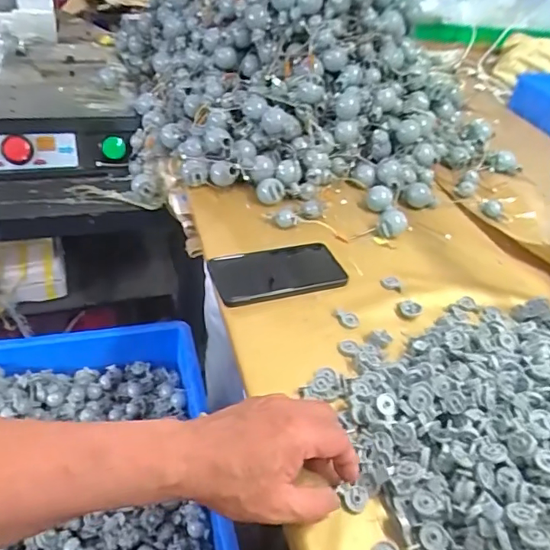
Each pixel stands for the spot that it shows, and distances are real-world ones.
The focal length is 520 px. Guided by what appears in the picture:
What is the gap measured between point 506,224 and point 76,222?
24.60 inches

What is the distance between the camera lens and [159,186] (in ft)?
2.555

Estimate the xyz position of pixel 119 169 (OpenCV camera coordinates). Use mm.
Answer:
(-250, -170, 839)

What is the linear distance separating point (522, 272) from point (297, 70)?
40.9cm

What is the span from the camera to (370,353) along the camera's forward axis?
1.743 ft

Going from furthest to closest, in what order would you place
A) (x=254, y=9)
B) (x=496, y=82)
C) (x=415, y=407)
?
1. (x=496, y=82)
2. (x=254, y=9)
3. (x=415, y=407)

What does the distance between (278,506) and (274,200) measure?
45.0cm

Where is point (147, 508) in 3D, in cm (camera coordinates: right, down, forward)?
(-15.9, 29.0, 64.8)

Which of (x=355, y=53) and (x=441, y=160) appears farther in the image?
(x=441, y=160)

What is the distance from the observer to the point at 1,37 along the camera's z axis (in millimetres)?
854

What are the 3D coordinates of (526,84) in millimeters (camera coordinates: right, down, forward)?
(509, -386, 1055)

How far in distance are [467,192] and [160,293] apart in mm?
604

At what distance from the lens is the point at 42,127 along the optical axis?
0.807 metres

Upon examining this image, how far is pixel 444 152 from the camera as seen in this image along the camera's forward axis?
2.702 ft

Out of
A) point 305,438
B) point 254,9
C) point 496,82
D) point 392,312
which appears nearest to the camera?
point 305,438

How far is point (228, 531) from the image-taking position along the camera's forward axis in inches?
25.49

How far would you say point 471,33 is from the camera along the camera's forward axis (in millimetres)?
1178

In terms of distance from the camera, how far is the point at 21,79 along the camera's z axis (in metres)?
0.896

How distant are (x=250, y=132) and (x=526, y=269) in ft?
1.365

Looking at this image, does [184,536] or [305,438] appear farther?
[184,536]

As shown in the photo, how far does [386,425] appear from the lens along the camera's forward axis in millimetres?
450

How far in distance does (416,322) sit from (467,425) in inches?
6.31

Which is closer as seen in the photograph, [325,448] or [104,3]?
[325,448]
